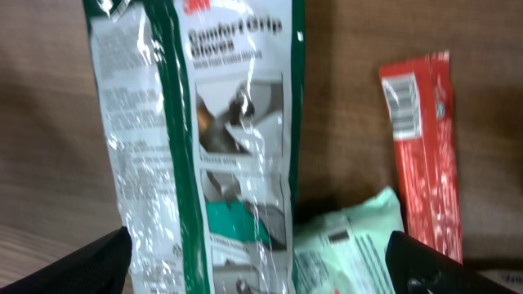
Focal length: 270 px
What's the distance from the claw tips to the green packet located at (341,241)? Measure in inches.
It measures 2.6 in.
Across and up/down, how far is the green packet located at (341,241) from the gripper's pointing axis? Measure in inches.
Move the gripper 1.8 in right and 1.3 in down.
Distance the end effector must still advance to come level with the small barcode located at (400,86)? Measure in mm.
That'd be 65 mm.
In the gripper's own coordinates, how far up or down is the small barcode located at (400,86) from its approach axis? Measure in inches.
It's 1.7 in up.
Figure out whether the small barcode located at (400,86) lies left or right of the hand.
Hmm, right.
